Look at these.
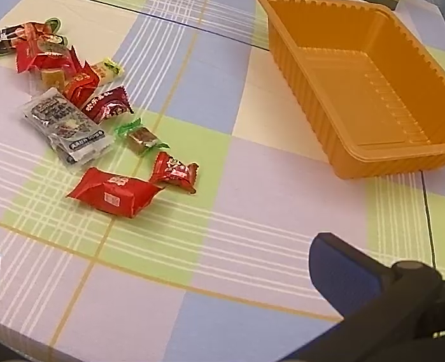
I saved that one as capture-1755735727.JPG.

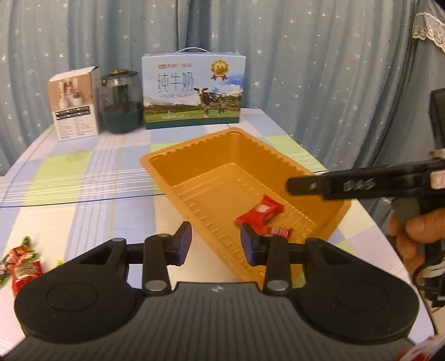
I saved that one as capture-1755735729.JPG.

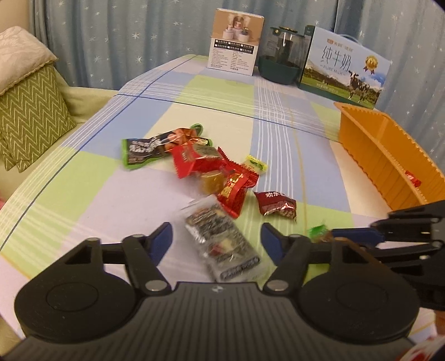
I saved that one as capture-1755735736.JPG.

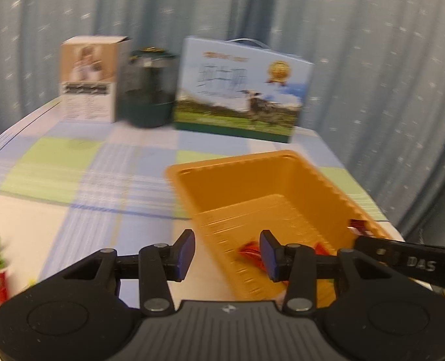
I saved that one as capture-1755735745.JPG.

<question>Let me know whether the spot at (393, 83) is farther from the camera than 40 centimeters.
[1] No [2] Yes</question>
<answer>2</answer>
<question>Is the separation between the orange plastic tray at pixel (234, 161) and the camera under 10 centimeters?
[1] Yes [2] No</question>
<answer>2</answer>
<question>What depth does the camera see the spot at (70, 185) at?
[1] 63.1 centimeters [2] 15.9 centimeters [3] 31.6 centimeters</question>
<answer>3</answer>
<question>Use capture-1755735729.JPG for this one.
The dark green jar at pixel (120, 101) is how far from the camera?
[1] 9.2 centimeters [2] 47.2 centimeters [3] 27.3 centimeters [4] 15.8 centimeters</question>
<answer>2</answer>
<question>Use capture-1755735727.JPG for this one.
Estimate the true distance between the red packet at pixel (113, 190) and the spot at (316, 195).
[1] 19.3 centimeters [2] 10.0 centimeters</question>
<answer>1</answer>
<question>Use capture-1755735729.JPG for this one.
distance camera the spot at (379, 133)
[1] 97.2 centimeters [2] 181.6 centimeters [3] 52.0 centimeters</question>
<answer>1</answer>
